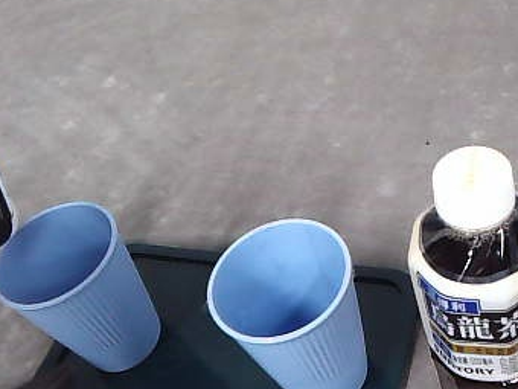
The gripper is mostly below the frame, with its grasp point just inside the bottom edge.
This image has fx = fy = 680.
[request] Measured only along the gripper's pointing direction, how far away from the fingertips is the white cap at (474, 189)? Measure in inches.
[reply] approximately 5.6 inches
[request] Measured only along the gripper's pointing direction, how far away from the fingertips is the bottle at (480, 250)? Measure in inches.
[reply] approximately 5.7 inches
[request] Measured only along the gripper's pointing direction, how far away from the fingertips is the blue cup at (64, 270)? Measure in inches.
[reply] approximately 12.7 inches
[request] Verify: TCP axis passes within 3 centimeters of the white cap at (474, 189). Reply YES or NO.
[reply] NO
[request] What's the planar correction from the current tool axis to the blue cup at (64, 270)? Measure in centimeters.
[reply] left by 17.2 centimeters, down by 13.2 centimeters
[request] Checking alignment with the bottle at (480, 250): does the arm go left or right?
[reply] right
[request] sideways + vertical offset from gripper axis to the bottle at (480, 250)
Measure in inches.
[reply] right by 2.5 inches, down by 1.5 inches
